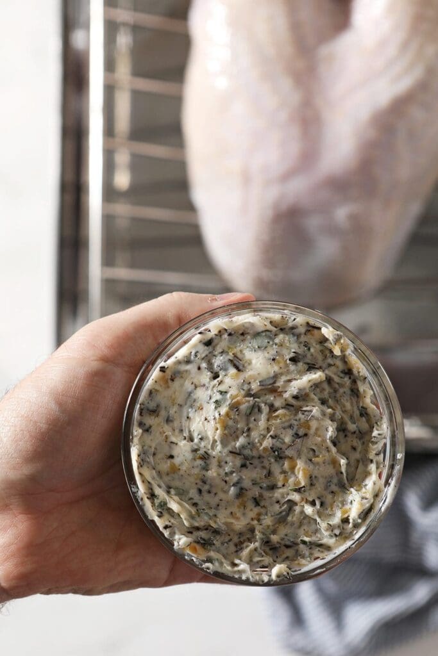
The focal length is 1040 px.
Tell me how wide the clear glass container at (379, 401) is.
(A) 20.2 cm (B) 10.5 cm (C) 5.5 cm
B
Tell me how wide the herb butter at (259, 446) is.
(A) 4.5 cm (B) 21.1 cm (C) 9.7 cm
C
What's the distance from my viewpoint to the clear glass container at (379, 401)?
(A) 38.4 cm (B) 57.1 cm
A
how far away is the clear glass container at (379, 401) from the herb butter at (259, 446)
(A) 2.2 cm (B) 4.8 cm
B
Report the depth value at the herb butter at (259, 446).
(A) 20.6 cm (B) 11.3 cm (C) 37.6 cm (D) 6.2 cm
C
